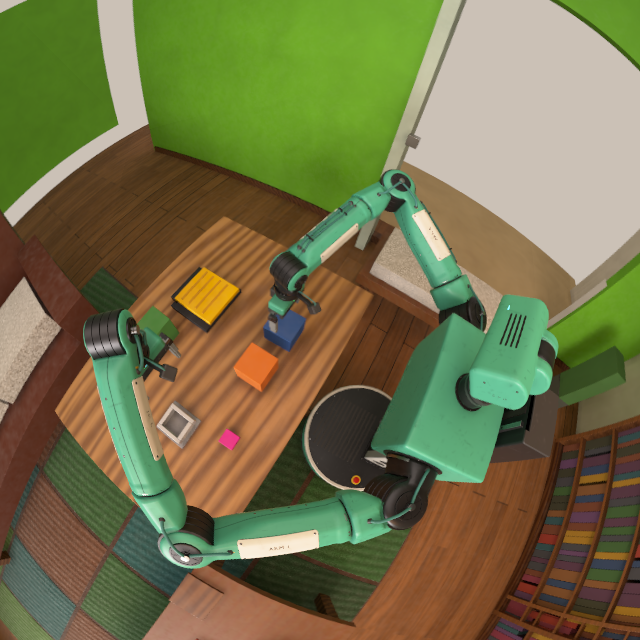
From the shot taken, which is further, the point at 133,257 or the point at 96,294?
the point at 133,257

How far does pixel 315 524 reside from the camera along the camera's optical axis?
1.234 feet

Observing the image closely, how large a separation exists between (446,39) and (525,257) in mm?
2886

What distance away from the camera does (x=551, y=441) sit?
38.4 cm

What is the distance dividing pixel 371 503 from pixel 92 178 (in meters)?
4.20

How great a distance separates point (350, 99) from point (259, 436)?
1.97m

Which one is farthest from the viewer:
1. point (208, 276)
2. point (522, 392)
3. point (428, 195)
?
point (428, 195)

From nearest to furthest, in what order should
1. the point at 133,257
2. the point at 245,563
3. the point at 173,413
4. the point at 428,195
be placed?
the point at 173,413 → the point at 245,563 → the point at 133,257 → the point at 428,195

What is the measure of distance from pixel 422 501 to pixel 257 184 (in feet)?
9.04

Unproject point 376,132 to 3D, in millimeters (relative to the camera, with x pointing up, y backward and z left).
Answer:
(1270, -1537, -383)

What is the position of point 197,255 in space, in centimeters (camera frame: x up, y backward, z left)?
(26.3, -102.5, 49.9)

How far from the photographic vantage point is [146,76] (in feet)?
5.65

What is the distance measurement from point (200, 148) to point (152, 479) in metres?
3.12

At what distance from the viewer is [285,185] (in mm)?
2322

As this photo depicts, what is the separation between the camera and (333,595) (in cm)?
104.6

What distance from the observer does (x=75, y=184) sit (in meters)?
2.29

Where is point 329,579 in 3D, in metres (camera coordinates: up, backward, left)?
(-1.520, -1.101, -0.056)

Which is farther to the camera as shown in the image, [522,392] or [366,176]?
[366,176]

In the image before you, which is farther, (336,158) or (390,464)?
(336,158)

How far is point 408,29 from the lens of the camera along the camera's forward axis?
33.66 inches

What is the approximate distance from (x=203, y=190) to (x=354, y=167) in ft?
5.02

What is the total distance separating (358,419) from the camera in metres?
1.36

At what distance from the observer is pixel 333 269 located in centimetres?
212.8
